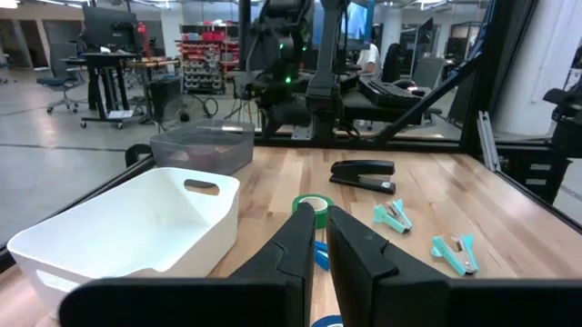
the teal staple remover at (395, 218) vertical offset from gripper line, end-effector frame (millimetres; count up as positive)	-174
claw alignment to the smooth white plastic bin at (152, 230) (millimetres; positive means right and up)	-198, -156
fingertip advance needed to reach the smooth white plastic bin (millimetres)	238
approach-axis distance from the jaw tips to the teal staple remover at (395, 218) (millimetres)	302
